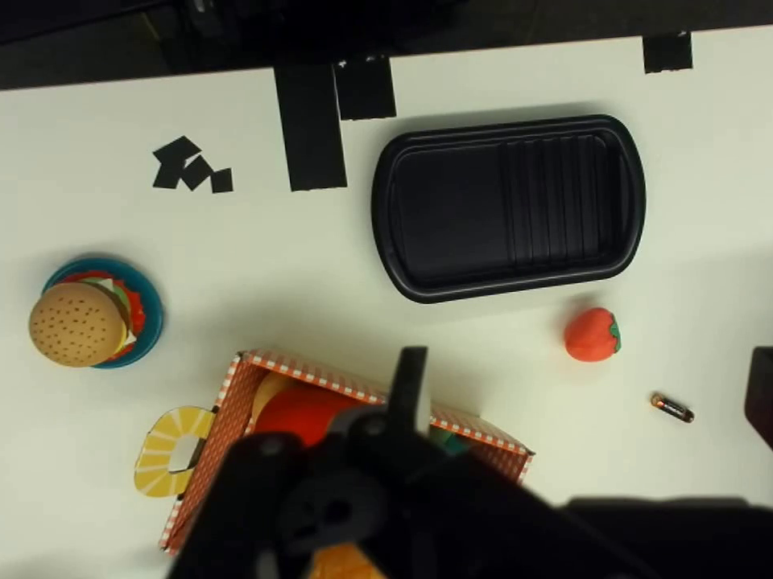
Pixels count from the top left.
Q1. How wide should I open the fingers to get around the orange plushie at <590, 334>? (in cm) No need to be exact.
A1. ~6 cm

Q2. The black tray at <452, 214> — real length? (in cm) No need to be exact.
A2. ~25 cm

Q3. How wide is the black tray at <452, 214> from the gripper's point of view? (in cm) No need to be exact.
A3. ~15 cm

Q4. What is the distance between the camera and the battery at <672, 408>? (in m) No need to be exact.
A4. ~0.64 m

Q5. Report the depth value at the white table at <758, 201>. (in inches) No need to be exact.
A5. ~24 in

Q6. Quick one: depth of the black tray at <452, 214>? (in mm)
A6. ~549 mm

